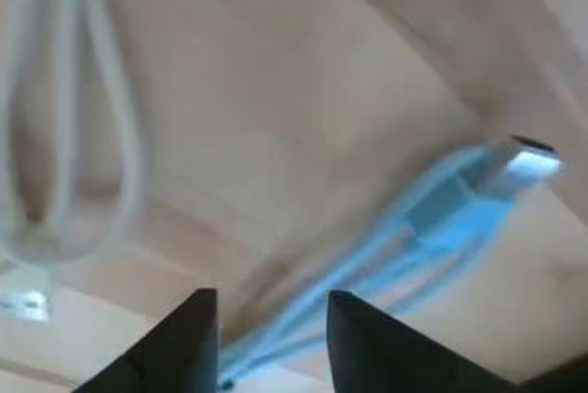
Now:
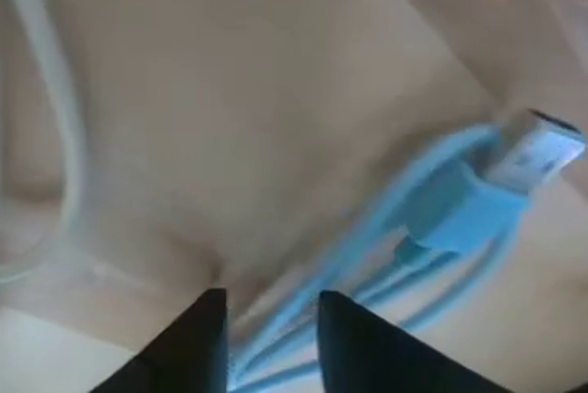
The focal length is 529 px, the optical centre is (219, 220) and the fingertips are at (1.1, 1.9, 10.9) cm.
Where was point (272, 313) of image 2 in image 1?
[294, 295]
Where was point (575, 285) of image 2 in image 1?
[555, 273]
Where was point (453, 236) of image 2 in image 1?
[447, 236]
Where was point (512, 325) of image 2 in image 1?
[499, 307]
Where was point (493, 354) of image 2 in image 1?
[479, 332]
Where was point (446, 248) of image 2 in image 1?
[441, 245]
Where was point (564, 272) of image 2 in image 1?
[546, 262]
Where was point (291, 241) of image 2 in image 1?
[311, 234]
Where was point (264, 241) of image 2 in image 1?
[286, 233]
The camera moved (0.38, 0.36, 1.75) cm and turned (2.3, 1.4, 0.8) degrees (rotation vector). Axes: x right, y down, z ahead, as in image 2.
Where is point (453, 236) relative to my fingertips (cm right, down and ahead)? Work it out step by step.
Match in image 1: (447, 236)
Lens distortion: small
Without the rotation = (447, 236) rotated by (-2.3, -1.4, -0.8) degrees = (433, 254)
Disparity in x = 433 - 453 = -20 px
Pixels from centre = 433 - 219 = 214 px
Depth = (focal length · move right - pixels from centre · move ahead) / disparity = (529 · 0.38 - 214 · 1.75) / (-20) = (201.02 - 374.5) / (-20) = -173.48 / (-20) = 8.7 cm
Right of the camera = (x - centre x) · depth / focal length = (453 - 219) · 8.7 / 529 = 3.8 cm
Down from the camera = (y - centre y) · depth / focal length = (236 - 220) · 8.7 / 529 = 0.3 cm
Offset = (right, down, depth) - fingertips = (3.8, 0.3, 8.7) - (1.1, 1.9, 10.9) = (2.7, -1.6, -2.2) cm
Would the fingertips close on that exact spot? no
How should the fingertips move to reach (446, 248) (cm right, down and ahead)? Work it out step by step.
Match in image 1: (441, 245)
Lens distortion: small
Without the rotation = (441, 245) rotated by (-2.3, -1.4, -0.8) degrees = (427, 263)
Disparity in x = 427 - 446 = -19 px
Pixels from centre = 427 - 219 = 208 px
Depth = (focal length · move right - pixels from centre · move ahead) / disparity = (529 · 0.38 - 208 · 1.75) / (-19) = (201.02 - 364) / (-19) = -162.98 / (-19) = 8.6 cm
Right of the camera = (x - centre x) · depth / focal length = (446 - 219) · 8.6 / 529 = 3.7 cm
Down from the camera = (y - centre y) · depth / focal length = (248 - 220) · 8.6 / 529 = 0.5 cm
Offset = (right, down, depth) - fingertips = (3.7, 0.5, 8.6) - (1.1, 1.9, 10.9) = (2.6, -1.4, -2.3) cm
Would the fingertips close on that exact spot? no
